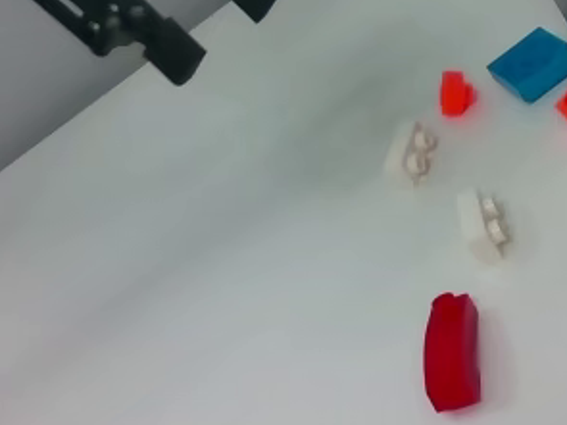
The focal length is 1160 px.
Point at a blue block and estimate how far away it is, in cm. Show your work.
Position in the image: (542, 58)
Edge pixels: (506, 87), (564, 43)
Span in pixels = sqrt((564 - 506)**2 + (87 - 43)**2) = 73 px
Real span ~ 3.3 cm
Depth = focal length * real span / span in pixels = 1160 * 3.3 / 73 = 52.4 cm
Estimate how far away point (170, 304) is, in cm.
57.0
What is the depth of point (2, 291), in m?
0.68
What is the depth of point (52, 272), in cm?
66.3
